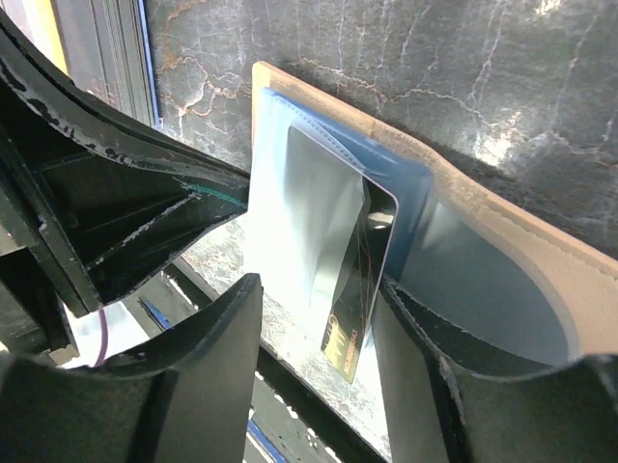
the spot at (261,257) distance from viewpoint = 0.197 metres
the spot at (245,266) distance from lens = 0.218 metres
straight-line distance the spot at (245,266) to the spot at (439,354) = 0.153 metres
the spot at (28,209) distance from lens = 0.111 metres
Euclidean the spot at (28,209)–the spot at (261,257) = 0.102 metres
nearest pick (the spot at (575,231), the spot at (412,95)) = the spot at (575,231)
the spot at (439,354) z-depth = 0.076 metres
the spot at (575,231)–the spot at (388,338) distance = 0.054 metres
